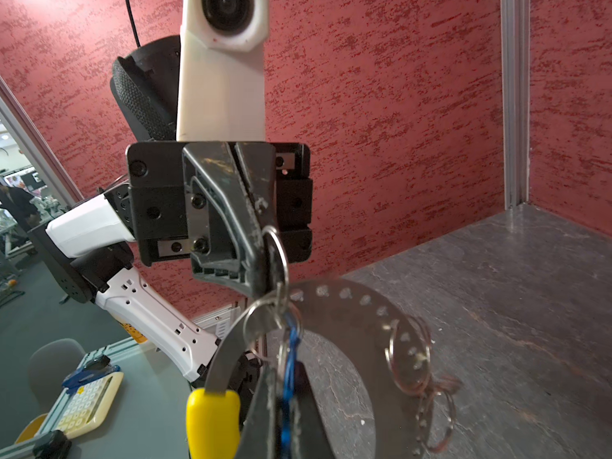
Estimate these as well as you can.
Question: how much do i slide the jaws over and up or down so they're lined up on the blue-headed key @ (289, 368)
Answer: 0.5 cm to the right / 1.2 cm up

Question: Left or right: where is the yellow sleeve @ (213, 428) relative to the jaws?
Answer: left

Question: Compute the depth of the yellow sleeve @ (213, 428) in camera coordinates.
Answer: around 8.9 cm

